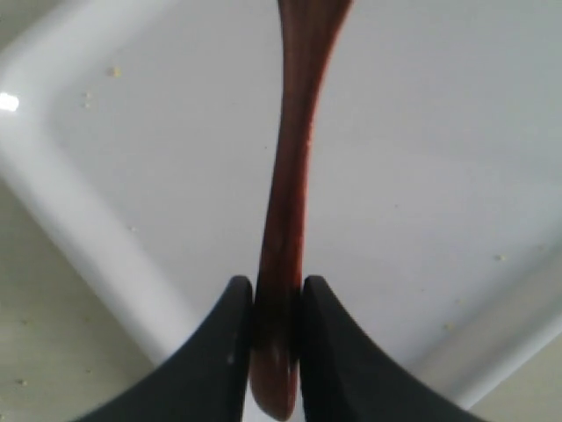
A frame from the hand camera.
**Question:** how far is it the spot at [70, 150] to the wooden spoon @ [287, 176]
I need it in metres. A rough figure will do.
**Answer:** 0.09 metres

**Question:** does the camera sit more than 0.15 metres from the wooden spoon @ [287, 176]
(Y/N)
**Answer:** N

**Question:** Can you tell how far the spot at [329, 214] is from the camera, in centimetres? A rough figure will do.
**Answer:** 16 centimetres

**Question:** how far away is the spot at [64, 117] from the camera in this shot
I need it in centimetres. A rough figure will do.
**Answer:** 16 centimetres

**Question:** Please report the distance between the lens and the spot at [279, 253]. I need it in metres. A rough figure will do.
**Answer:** 0.11 metres

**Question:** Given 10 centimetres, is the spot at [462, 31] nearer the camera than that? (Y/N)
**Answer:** N

